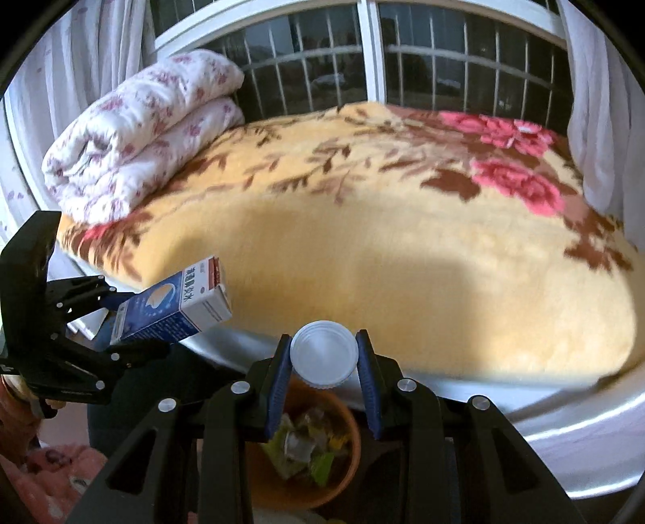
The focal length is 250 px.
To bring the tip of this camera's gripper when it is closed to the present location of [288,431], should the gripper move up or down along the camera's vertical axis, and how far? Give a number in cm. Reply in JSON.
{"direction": "down", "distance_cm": 27.8}

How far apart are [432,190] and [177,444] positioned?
385 millimetres

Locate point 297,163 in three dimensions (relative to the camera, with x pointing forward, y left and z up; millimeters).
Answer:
(404, 48, 206)

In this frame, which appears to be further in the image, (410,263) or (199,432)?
(410,263)

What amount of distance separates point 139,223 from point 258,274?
299 millimetres

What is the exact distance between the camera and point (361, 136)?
469 mm

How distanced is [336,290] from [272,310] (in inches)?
2.39

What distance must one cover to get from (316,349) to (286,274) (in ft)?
0.376

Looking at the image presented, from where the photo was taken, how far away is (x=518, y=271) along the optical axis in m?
0.186

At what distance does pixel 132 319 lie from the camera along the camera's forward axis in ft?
0.515

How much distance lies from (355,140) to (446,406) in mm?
513

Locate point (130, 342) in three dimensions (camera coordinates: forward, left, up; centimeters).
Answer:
(14.1, 14.8, -4.8)

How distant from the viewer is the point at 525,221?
25.4 centimetres

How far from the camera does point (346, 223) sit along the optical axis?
24.9cm

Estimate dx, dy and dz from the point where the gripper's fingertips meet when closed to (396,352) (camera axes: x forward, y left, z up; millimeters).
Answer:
(49, -53, -19)

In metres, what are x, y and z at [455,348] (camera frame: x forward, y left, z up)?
(0.162, -0.098, -0.052)

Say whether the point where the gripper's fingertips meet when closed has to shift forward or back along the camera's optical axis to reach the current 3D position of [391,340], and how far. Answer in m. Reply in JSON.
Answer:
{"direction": "forward", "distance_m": 0.048}

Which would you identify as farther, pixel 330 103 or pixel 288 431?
pixel 330 103

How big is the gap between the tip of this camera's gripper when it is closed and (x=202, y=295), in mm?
95

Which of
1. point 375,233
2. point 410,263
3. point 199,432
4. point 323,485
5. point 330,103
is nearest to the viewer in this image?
point 199,432

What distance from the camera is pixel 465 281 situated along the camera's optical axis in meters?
0.185

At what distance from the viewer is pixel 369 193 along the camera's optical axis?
333 mm

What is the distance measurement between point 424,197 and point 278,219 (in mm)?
202

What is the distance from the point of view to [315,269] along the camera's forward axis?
212 millimetres

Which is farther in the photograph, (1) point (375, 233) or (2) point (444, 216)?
(2) point (444, 216)

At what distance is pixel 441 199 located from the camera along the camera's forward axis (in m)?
0.308

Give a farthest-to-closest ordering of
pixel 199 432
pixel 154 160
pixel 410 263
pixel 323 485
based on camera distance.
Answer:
pixel 154 160, pixel 323 485, pixel 410 263, pixel 199 432
